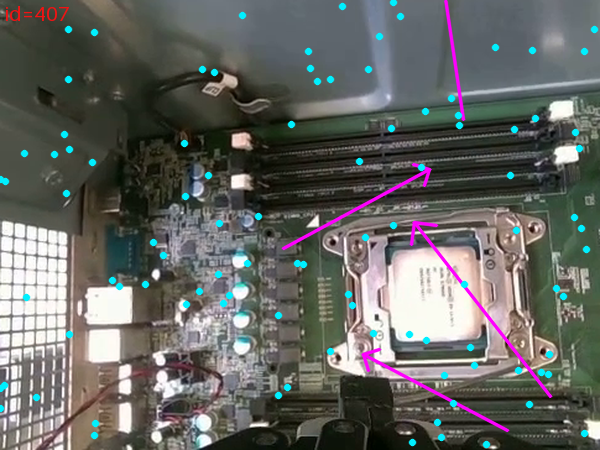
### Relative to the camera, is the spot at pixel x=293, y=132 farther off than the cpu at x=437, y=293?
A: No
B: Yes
B

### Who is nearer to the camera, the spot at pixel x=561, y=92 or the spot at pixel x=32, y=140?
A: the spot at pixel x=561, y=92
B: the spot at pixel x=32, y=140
B

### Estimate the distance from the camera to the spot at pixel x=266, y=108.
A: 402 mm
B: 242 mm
B

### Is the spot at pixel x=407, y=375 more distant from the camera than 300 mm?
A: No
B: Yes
A

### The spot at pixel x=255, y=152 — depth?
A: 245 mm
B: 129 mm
A

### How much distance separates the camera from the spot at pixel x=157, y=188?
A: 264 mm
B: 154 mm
A

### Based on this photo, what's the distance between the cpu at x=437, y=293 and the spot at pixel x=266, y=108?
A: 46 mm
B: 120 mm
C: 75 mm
B

